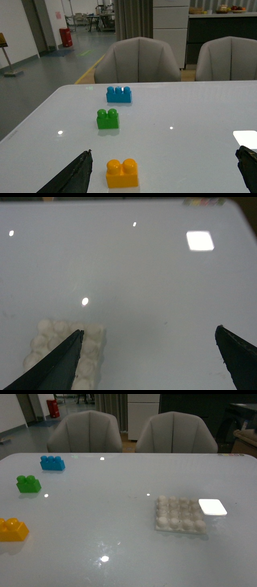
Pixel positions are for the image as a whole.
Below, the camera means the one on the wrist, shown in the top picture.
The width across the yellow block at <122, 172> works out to 6 centimeters.
